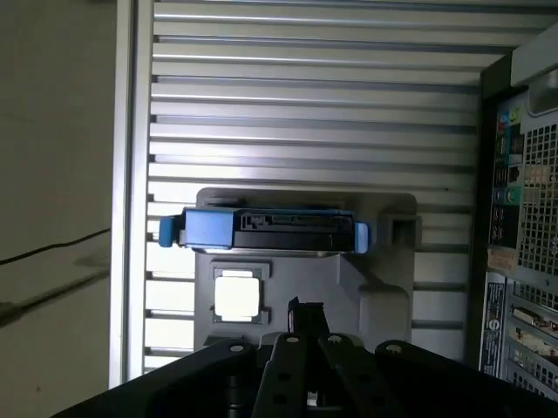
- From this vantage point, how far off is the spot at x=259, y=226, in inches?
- About 7.6 in.
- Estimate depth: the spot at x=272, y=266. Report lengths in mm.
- Approximately 340 mm.
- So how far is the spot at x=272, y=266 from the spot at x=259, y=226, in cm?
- It's about 15.3 cm.
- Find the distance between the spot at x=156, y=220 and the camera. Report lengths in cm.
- Estimated at 34.9 cm.
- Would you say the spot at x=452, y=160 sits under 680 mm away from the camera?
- yes
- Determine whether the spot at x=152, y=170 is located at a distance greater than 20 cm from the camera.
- yes
